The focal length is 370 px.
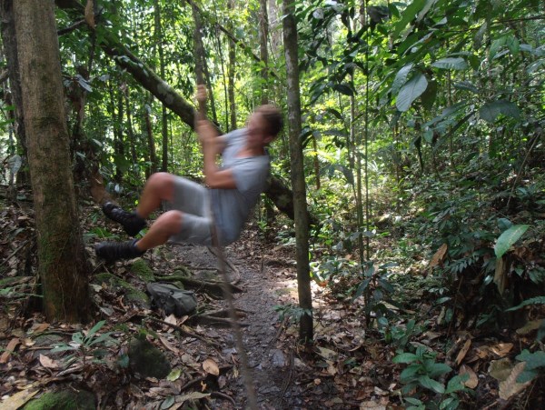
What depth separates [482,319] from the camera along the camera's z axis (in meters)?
3.13

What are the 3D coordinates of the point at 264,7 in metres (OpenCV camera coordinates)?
(-0.18, -4.65, 8.68)

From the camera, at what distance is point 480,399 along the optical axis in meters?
2.59

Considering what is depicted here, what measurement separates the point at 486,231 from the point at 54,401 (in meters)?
3.44

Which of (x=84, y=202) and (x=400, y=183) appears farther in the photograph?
(x=400, y=183)

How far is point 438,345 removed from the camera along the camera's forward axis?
340cm

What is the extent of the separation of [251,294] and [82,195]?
2996mm

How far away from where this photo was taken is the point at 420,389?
2.90 meters

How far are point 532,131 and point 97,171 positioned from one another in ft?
16.3

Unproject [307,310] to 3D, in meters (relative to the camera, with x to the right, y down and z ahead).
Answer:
(0.35, 1.06, 3.69)

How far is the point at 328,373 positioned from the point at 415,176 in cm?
599

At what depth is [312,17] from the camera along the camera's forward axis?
134 inches

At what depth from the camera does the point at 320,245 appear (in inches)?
270

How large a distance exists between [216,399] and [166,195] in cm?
177

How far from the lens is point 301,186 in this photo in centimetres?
365

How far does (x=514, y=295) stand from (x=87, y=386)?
3.21 metres

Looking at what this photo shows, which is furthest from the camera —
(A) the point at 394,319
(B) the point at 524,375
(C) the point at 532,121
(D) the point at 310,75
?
(D) the point at 310,75

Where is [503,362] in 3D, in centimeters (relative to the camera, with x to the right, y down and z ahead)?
(167, 113, 265)

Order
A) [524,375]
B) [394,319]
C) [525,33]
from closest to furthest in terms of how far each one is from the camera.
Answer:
1. [524,375]
2. [394,319]
3. [525,33]

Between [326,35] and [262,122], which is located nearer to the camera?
[262,122]

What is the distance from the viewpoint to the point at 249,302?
5.30 meters

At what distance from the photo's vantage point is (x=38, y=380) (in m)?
2.38

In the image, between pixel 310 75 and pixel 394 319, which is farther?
pixel 310 75
